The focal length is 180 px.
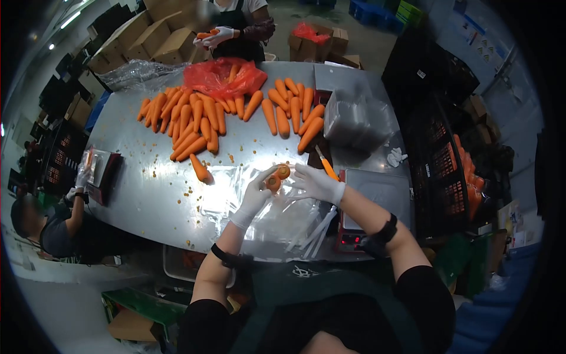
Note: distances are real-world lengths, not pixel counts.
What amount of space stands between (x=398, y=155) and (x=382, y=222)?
0.563 meters

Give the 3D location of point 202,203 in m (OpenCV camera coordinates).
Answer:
(-0.297, 0.120, 0.709)

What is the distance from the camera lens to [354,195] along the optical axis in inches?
14.83

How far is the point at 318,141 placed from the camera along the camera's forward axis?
29.59 inches

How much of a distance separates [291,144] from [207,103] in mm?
459

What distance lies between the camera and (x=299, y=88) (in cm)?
84.7

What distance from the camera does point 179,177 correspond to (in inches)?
29.80

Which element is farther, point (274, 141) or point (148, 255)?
point (148, 255)

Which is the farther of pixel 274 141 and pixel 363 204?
pixel 274 141

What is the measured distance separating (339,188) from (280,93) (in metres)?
0.612

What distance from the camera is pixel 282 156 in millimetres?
765

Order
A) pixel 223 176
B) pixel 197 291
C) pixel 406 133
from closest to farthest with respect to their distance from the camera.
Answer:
pixel 197 291
pixel 223 176
pixel 406 133

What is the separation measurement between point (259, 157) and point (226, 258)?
46.1 cm

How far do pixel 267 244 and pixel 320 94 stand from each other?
70.2cm

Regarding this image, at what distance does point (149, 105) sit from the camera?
89.0 centimetres

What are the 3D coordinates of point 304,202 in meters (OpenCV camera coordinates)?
(0.123, 0.109, 0.691)

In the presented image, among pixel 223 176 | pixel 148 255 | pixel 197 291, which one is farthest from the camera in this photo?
pixel 148 255

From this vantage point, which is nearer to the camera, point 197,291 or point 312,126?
point 197,291

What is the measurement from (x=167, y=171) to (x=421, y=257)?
38.91 inches

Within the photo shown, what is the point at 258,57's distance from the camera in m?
1.054

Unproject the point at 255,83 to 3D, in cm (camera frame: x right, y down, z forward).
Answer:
(-9.1, -47.3, 85.8)

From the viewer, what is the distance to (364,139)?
690mm

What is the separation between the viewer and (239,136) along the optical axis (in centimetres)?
81.2
